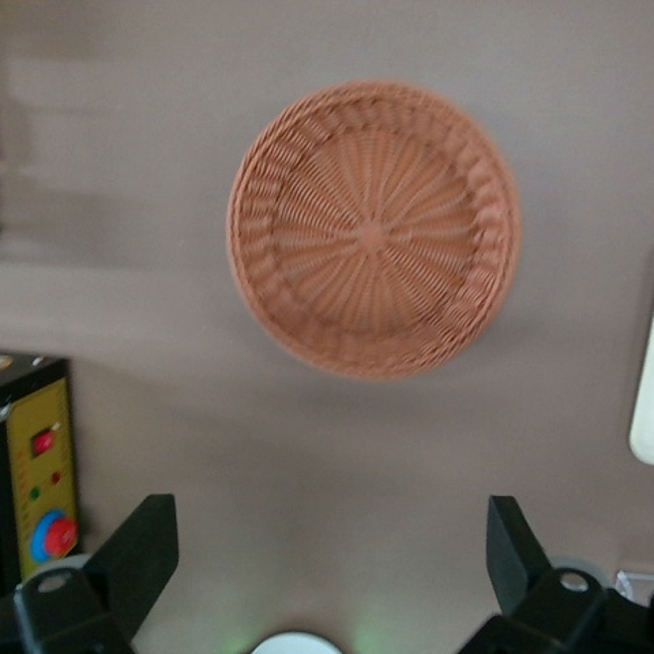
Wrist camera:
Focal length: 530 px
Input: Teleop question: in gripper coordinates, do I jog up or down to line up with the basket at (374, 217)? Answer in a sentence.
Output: To aim directly at the basket at (374, 217), the end effector must shift, in its own frame, up.
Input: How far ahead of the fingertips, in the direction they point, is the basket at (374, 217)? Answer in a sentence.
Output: In the pointing direction, the distance still to close between the jaws and the basket at (374, 217) is 0.425 meters.
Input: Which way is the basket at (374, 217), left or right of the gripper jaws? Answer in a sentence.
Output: For alignment with the basket at (374, 217), the direction of travel is right.
